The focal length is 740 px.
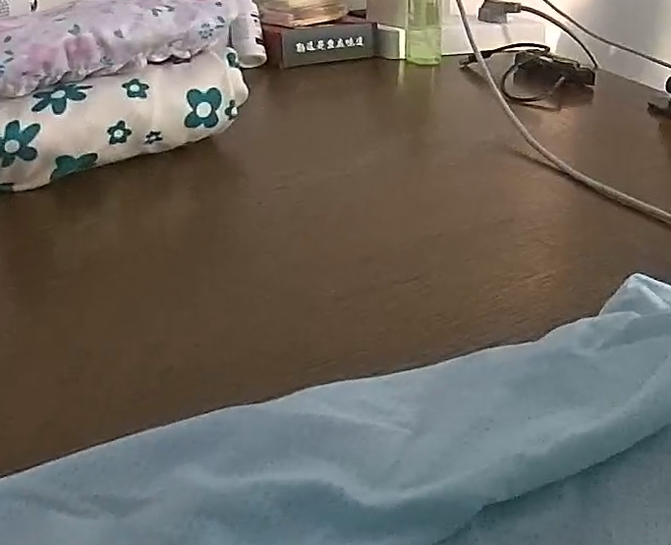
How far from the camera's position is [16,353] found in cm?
25.2

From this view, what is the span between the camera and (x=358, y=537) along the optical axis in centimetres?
16.0

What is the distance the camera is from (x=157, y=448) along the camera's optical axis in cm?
18.9

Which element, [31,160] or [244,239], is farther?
[31,160]

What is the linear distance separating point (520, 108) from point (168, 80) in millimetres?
276

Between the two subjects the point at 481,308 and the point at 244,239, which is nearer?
the point at 481,308

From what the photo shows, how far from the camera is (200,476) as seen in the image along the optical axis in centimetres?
17.9

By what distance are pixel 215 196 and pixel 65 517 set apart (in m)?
0.232

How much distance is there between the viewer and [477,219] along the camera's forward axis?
356 mm

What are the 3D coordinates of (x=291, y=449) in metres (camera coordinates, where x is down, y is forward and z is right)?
(0.046, 0.187, -0.012)

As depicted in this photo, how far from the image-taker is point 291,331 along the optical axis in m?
0.264

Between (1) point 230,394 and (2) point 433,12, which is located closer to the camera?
(1) point 230,394

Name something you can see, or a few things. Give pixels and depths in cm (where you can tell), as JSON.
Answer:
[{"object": "brown wooden table", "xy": [93, 288], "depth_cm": 29.3}, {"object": "green spray bottle", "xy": [424, 13], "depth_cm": 66.2}, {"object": "white cable", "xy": [560, 164]}]

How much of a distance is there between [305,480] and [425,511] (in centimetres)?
3.0

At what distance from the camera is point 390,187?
1.278ft

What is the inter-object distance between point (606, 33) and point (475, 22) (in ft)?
1.124

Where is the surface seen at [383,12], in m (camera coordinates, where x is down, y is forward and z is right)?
(-0.262, 0.695, 0.050)

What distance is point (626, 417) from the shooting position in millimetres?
179
